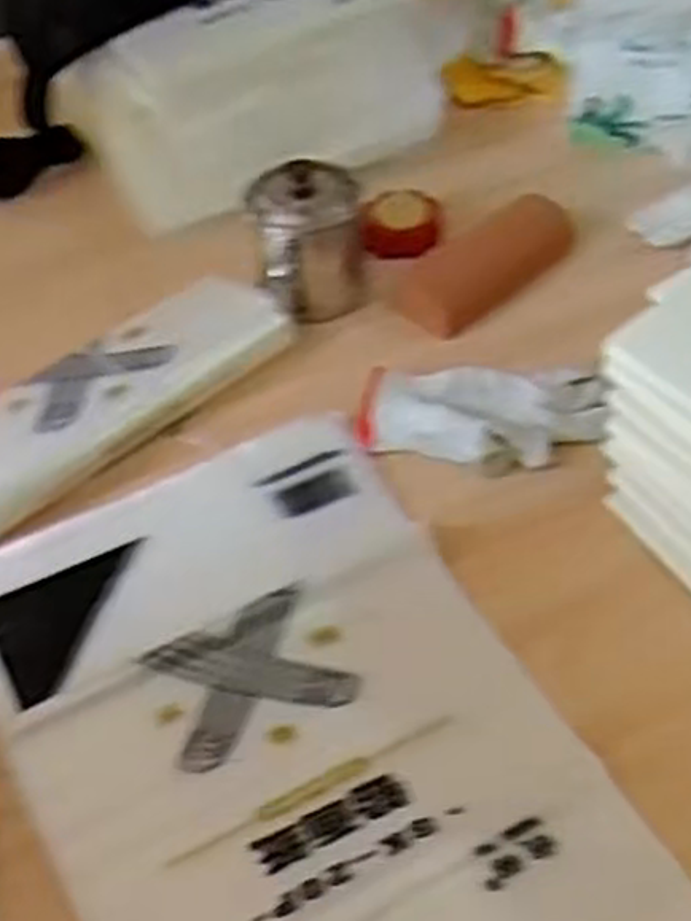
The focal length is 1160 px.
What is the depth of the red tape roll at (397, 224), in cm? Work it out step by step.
Edge pixels: (361, 224), (443, 224)
True size: about 6.8 cm
Size in pixels = 443 - 361 = 82 px
Depth = focal length * true size / size in pixels = 1160 * 6.8 / 82 = 96.2 cm
